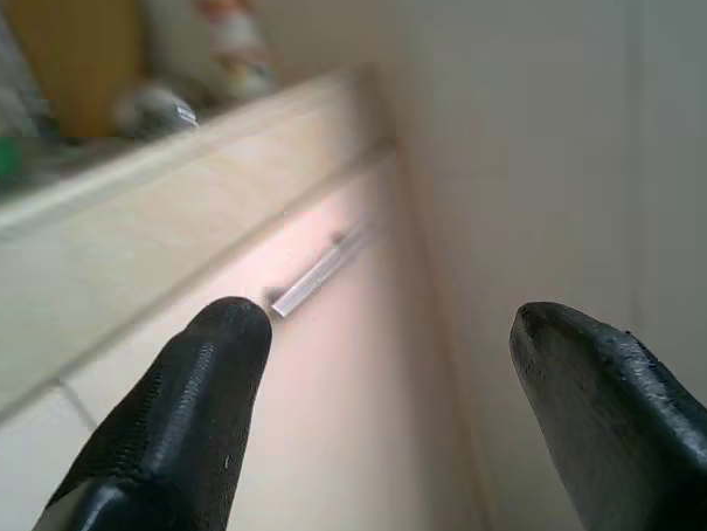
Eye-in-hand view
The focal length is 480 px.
Looking at this photo, is point (42,281) or point (633,233) farther from where the picture was taken?
Answer:
point (633,233)
Find the distance between the metal door handle and the camera. Measure in centimetres.
Answer:
35.3
